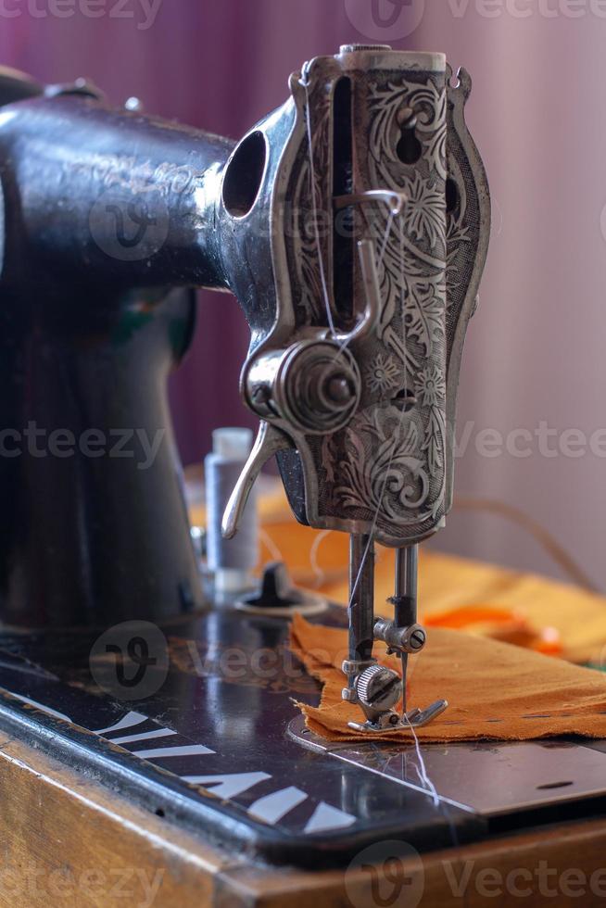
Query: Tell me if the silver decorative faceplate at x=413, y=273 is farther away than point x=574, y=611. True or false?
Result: false
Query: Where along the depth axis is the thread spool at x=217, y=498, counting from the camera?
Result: 60.1 cm
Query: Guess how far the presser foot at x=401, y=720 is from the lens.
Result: 42.7 cm
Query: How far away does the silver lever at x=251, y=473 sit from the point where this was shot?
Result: 41.0 cm
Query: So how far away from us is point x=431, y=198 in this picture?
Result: 41.4 cm
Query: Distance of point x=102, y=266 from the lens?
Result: 50.5 cm
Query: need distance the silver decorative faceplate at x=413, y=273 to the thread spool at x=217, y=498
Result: 20.2 cm
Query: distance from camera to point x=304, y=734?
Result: 42.6 cm
